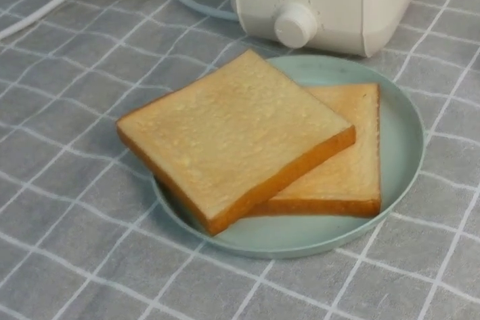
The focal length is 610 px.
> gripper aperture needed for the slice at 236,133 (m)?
0.116 meters
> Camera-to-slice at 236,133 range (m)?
0.399 meters
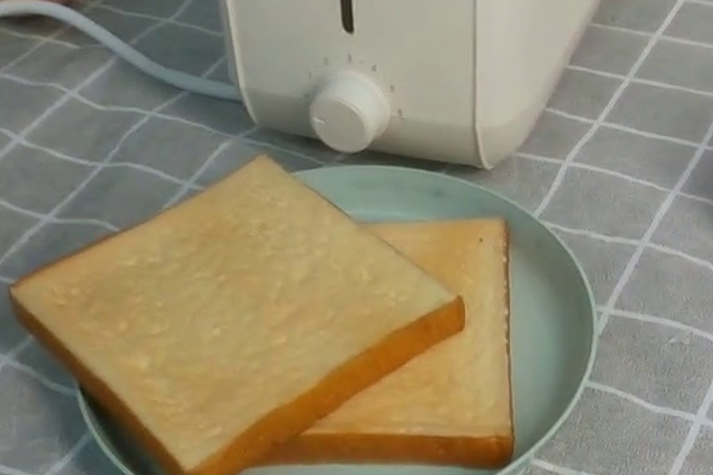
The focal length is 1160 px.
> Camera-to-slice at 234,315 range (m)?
0.399 meters
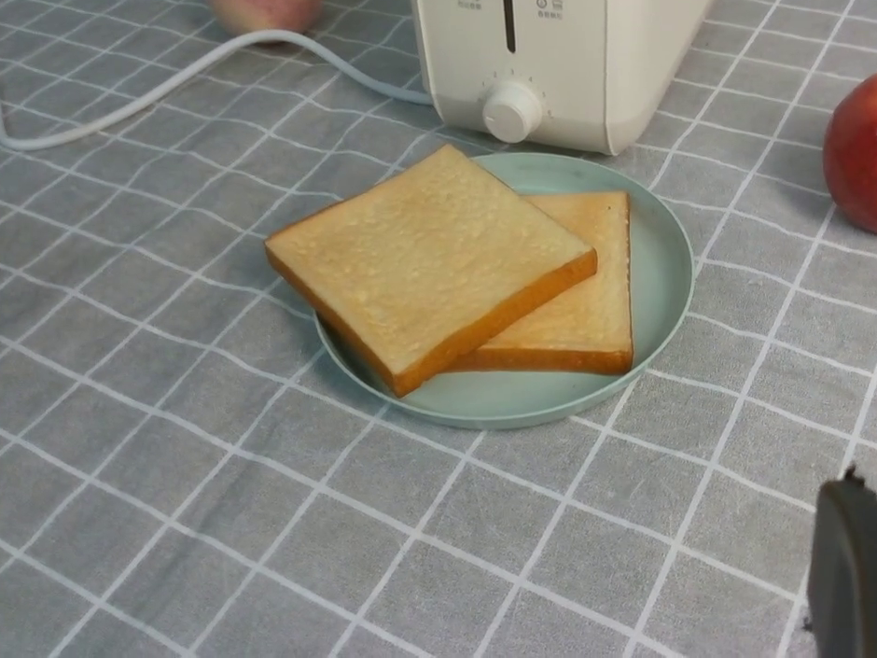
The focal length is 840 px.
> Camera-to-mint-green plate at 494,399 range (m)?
0.380 meters
